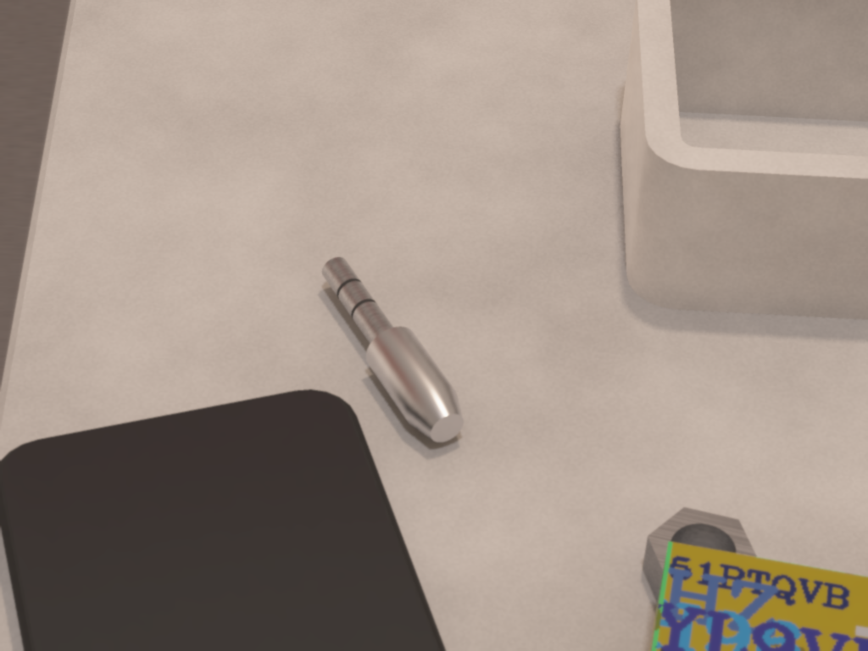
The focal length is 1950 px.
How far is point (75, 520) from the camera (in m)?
0.385
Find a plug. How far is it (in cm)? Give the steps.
Location: (398, 359)
Edge pixels: (369, 364), (413, 332)
Size in pixels = √((413 - 369)² + (364 - 332)²) = 54 px
Physical size ≈ 1.2 cm
Depth = focal length · physical size / size in pixels = 1950 · 1.2 / 54 = 43.3 cm
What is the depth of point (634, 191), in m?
0.448
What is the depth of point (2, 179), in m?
1.878
